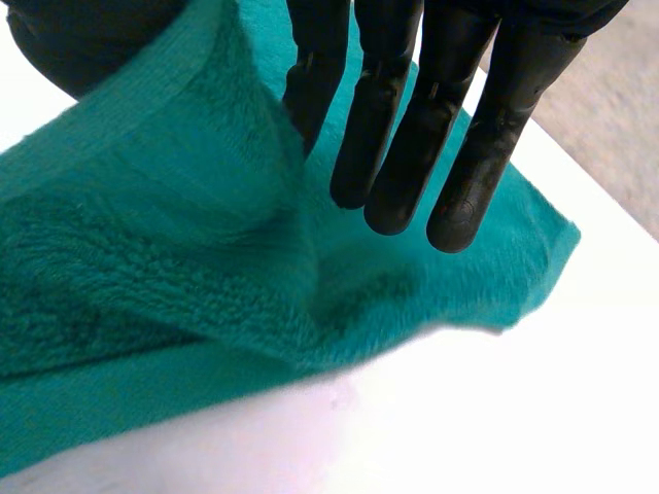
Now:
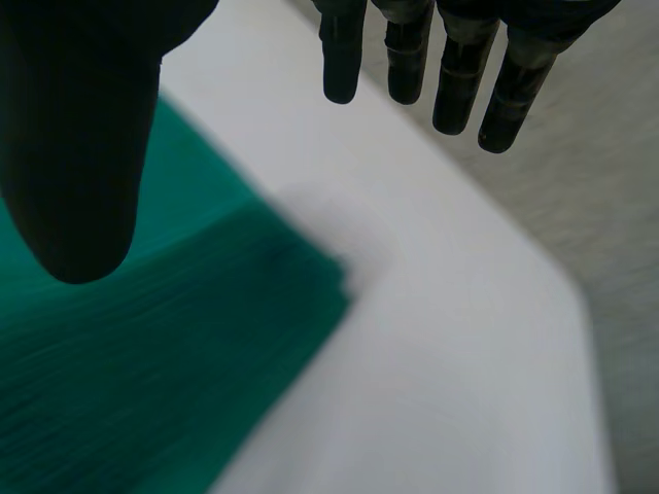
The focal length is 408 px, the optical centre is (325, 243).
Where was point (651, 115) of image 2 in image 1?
out of view
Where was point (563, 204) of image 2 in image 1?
out of view
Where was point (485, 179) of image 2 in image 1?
[650, 218]
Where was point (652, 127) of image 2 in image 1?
out of view
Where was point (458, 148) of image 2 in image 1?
[619, 182]
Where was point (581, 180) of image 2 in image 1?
out of view
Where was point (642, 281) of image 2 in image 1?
out of view
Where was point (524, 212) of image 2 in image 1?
out of view
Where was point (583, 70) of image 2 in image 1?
out of view
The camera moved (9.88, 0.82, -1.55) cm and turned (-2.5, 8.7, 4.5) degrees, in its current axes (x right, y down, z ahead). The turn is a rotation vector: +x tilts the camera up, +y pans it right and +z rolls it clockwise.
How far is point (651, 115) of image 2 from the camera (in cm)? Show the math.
Match in image 1: out of view, so can't triangulate
Estimated depth ≈ 47.9 cm
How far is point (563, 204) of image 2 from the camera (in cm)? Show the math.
Match in image 1: out of view, so can't triangulate
Estimated depth ≈ 55.9 cm
